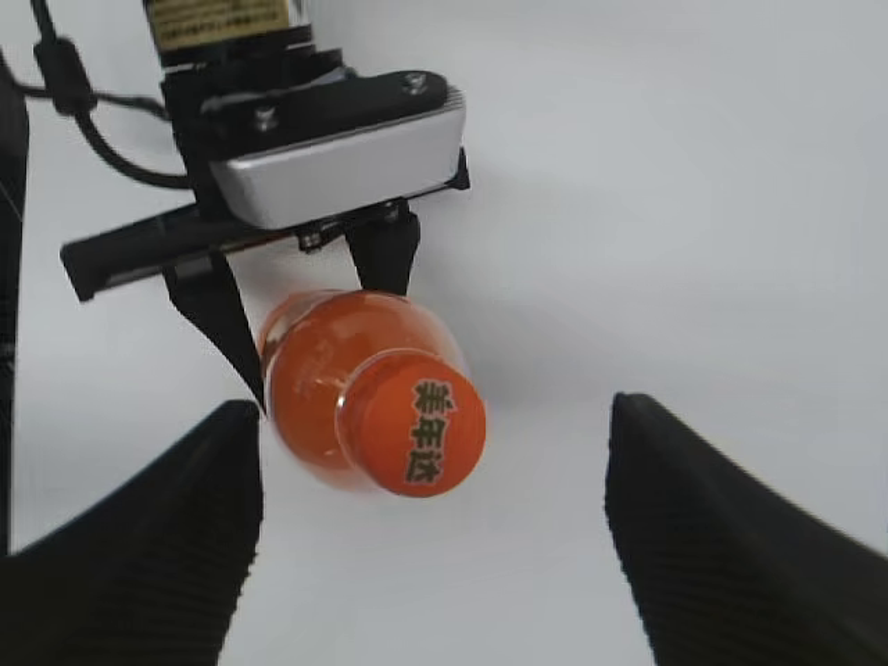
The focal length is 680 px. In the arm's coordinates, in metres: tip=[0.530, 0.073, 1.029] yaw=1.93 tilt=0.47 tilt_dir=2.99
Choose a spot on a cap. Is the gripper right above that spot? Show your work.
Cap: pixel (416, 423)
Where the gripper would land: (414, 427)
Gap right in the image: about 0.000 m
Gap up in the image: about 0.001 m
Image right, in the arm's axes = (cos(yaw), sin(yaw)) = (cos(1.93), sin(1.93)) = (-0.352, 0.936)
Image up, in the arm's axes = (-sin(yaw), cos(yaw)) = (-0.936, -0.352)
Move = gap right * image right + gap up * image up = 0.000 * (-0.352, 0.936) + 0.001 * (-0.936, -0.352) = (-0.001, 0.000) m
Target = tip + move = (0.530, 0.073) + (-0.001, 0.000) = (0.529, 0.073) m
Distance to move = sqrt((-0.001)^2 + 0.000^2) = 0.001 m
Lined up (within 0.02 m)? 0.001 < 0.02, so yes
